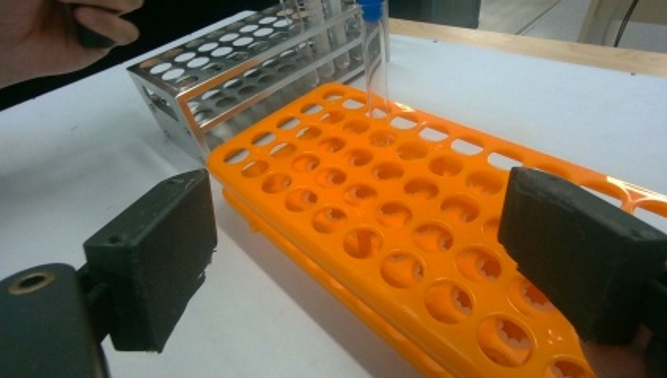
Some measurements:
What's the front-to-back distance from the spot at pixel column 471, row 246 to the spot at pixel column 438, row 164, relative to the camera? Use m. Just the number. 0.045
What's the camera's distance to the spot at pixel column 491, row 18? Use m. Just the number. 2.192
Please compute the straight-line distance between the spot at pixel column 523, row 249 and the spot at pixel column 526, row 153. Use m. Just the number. 0.120
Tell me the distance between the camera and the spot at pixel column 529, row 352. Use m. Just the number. 0.117
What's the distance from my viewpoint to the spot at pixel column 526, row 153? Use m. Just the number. 0.184
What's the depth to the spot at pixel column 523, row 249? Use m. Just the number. 0.084
